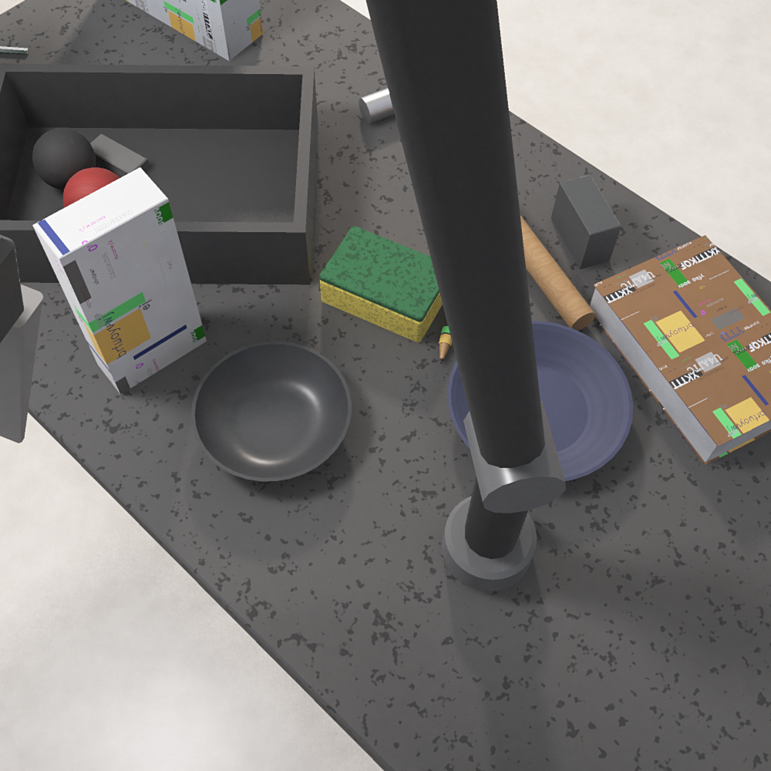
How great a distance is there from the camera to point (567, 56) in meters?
1.998

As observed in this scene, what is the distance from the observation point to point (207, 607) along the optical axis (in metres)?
1.413

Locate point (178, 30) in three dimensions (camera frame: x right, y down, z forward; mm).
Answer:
(-224, -384, 1056)

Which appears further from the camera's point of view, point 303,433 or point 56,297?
point 56,297

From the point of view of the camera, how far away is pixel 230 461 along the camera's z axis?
784 millimetres

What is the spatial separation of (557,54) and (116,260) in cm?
152.3

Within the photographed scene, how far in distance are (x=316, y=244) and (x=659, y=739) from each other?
51.3 centimetres

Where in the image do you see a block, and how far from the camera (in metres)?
(117, 156), 0.944 metres

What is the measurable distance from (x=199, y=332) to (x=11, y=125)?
0.298 metres

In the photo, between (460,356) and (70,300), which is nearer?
(460,356)

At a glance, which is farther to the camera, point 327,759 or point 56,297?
point 327,759

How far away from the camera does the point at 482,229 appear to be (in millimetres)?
382

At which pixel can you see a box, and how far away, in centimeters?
(125,277), 72.7 centimeters

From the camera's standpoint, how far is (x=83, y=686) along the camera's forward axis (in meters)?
1.355

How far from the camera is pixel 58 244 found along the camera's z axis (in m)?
0.673

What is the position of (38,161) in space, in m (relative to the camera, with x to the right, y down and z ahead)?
(-0.319, -0.206, 0.898)

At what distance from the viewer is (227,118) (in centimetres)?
97.0

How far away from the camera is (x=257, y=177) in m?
0.951

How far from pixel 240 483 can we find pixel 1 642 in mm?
785
